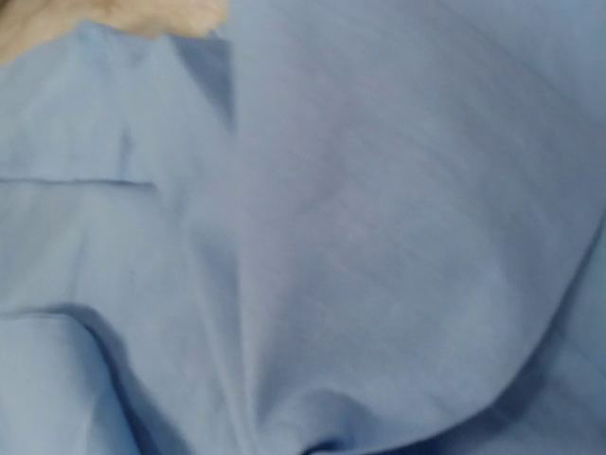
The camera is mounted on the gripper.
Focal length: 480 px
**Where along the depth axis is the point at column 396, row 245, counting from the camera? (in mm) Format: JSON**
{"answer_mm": 126}

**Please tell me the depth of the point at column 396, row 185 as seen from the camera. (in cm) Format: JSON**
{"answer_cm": 13.1}

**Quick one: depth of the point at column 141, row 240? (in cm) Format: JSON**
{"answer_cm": 18.1}

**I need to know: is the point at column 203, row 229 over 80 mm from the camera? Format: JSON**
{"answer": true}

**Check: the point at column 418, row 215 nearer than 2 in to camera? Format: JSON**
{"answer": false}

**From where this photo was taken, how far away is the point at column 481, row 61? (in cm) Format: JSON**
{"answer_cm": 13.8}

